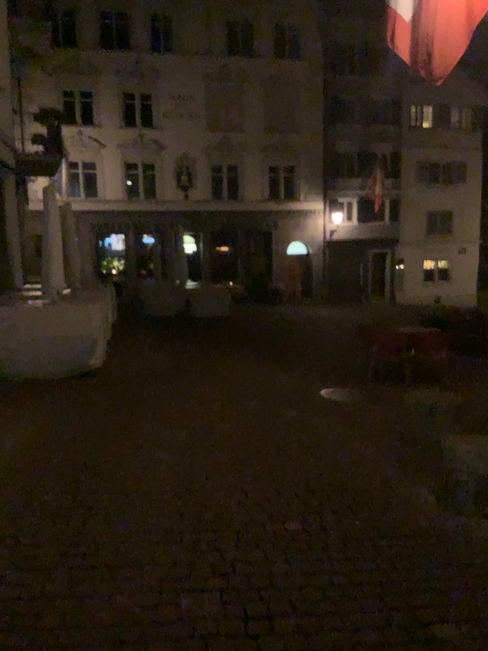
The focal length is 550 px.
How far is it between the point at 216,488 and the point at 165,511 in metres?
0.47

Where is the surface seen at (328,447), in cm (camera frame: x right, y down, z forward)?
(70, 107, 453)

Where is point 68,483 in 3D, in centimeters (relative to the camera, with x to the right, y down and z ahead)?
(-115, 109, 360)

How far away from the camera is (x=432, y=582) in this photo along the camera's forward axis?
8.54 ft

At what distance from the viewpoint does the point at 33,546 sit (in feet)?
9.23

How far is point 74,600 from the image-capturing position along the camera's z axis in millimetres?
2395

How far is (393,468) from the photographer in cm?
410

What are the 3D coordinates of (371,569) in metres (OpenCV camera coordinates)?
(0.63, 1.24, 2.70)

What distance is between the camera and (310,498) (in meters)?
3.52

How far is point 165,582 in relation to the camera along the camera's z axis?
2.53m

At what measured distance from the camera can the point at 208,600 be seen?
7.91 feet

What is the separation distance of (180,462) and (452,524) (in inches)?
74.9

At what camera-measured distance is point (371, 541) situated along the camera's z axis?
9.77ft

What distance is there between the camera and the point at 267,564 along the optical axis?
2.71 m
